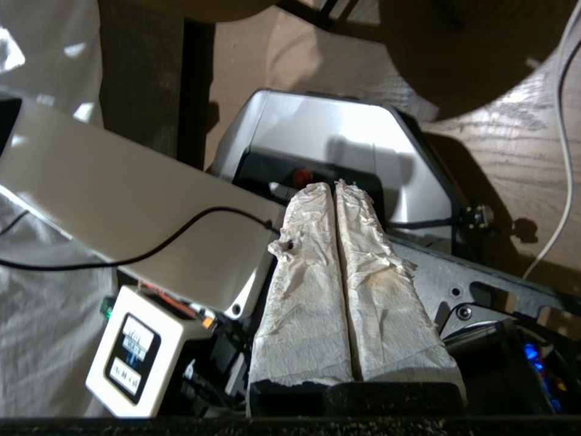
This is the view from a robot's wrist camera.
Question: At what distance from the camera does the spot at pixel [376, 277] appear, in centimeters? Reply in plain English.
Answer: Looking through the camera, the spot at pixel [376, 277] is about 8.9 centimetres away.

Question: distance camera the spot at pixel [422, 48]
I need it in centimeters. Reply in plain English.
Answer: From the viewpoint of this photo, the spot at pixel [422, 48] is 70.8 centimetres away.

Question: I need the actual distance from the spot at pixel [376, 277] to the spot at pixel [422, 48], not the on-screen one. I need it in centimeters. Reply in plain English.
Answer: The spot at pixel [376, 277] and the spot at pixel [422, 48] are 73.4 centimetres apart.

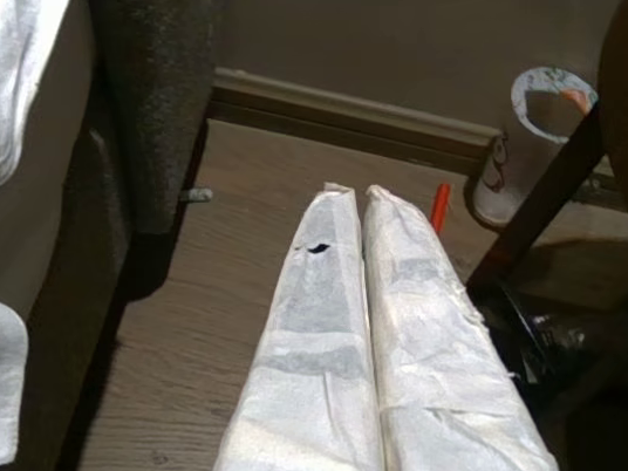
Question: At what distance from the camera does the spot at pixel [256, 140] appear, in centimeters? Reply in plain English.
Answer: Looking through the camera, the spot at pixel [256, 140] is about 93.7 centimetres away.

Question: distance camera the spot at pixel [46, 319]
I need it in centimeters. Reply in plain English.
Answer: From the viewpoint of this photo, the spot at pixel [46, 319] is 48.3 centimetres away.

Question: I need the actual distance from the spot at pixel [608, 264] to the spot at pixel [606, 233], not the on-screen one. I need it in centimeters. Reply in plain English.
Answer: The spot at pixel [608, 264] and the spot at pixel [606, 233] are 4.1 centimetres apart.

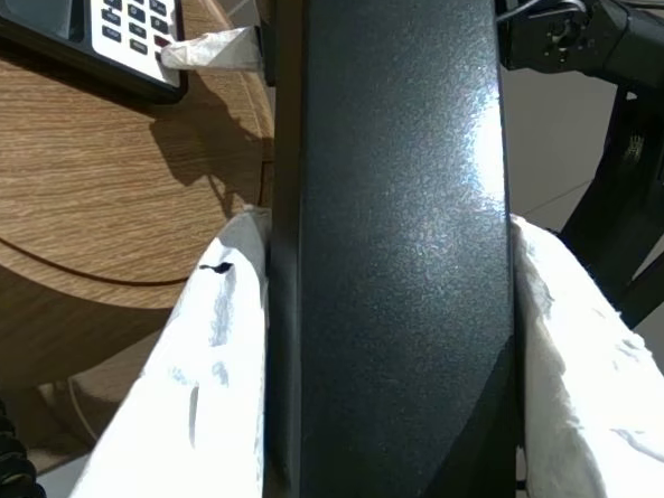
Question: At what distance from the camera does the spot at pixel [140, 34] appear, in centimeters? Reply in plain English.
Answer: Looking through the camera, the spot at pixel [140, 34] is about 50.8 centimetres away.

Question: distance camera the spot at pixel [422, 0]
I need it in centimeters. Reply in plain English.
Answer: From the viewpoint of this photo, the spot at pixel [422, 0] is 11.3 centimetres away.

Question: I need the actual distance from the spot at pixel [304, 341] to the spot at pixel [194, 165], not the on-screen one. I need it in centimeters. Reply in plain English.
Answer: The spot at pixel [304, 341] and the spot at pixel [194, 165] are 48.2 centimetres apart.

